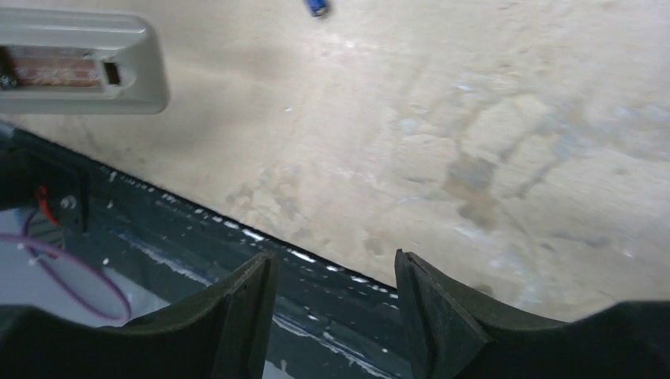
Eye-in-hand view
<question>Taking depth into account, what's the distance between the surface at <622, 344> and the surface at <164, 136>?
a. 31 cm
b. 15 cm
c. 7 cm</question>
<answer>a. 31 cm</answer>
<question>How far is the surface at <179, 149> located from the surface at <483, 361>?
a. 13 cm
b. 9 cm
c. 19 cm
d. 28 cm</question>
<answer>d. 28 cm</answer>
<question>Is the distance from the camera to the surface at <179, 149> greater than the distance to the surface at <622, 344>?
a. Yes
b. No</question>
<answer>a. Yes</answer>
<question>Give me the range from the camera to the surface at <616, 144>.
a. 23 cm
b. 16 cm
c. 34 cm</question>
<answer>b. 16 cm</answer>
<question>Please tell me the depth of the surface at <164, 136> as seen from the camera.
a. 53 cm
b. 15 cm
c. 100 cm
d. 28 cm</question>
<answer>d. 28 cm</answer>
